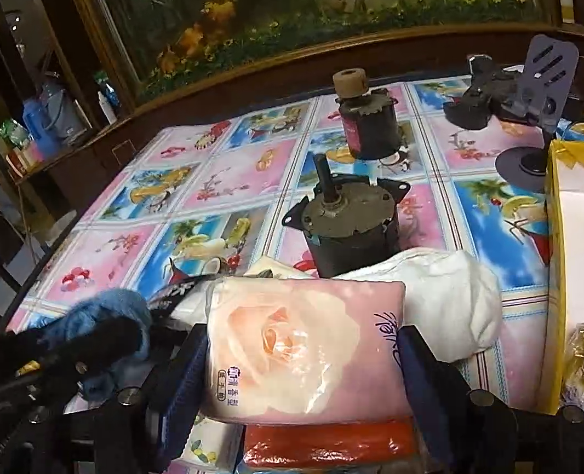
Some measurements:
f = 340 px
camera-nearest of the surface at (410, 231) and the surface at (64, 429)	surface at (64, 429)
distance from the surface at (66, 296) to the surface at (281, 125) (inches)	15.1
the surface at (389, 215) depth (from camera) (inches)	7.2
est. distance the surface at (410, 231) to the surface at (64, 429) (inches)	9.5
